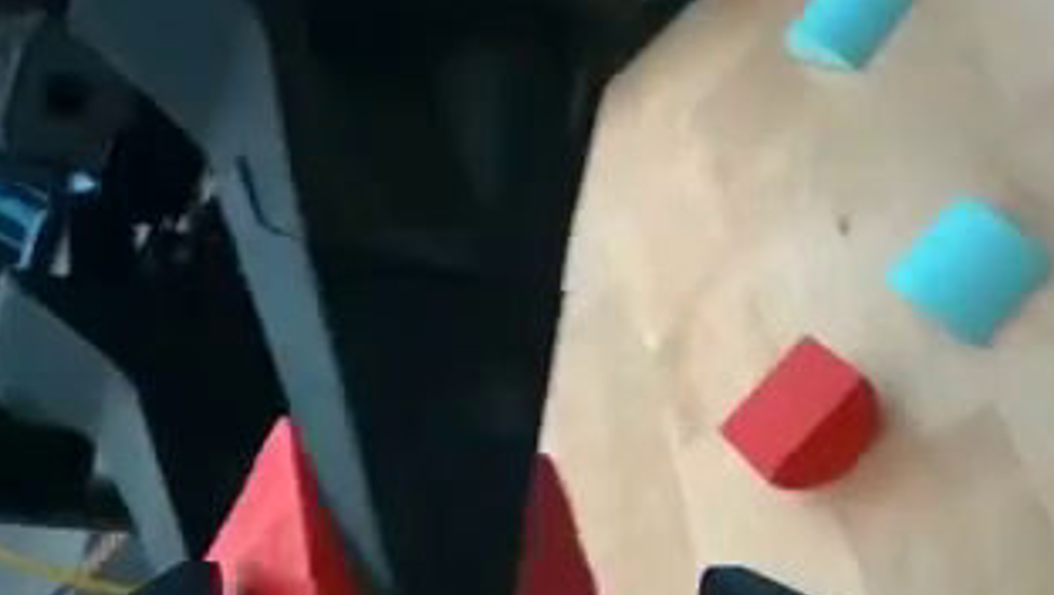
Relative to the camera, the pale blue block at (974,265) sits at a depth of 11.2 inches.
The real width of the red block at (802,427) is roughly 1.4 inches.
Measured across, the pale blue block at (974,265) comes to 1.2 inches.
